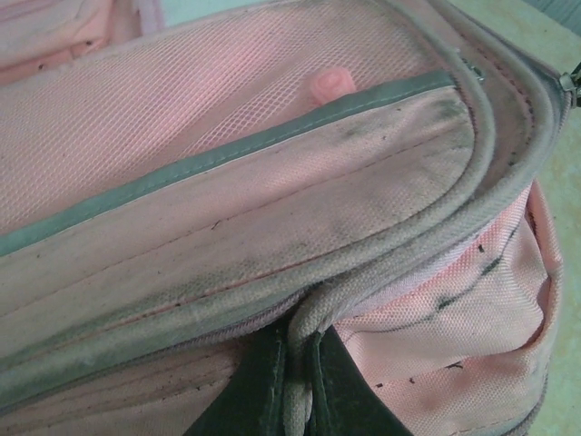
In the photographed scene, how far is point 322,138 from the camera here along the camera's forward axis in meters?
0.130

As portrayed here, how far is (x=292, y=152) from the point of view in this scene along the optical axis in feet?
0.423

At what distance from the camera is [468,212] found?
0.107 metres

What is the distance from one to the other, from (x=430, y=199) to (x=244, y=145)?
0.224ft

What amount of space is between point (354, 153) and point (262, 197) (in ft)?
0.117

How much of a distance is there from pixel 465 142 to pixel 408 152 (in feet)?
0.062

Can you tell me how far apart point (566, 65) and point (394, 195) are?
50.8cm

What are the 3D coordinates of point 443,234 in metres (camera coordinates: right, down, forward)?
(0.046, 0.005, 0.104)

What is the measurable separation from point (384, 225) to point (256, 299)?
41 millimetres

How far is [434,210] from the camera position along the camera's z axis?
0.104m

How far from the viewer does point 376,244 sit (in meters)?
0.099

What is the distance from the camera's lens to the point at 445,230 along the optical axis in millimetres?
105

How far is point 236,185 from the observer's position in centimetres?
12.5

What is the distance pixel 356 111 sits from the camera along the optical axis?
0.135m

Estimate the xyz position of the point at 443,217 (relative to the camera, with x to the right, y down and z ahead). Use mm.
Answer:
(46, 0, 106)

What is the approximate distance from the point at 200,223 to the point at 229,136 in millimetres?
39

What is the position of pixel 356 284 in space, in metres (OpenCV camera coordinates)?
(0.019, 0.019, 0.099)

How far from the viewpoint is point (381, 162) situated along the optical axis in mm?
124
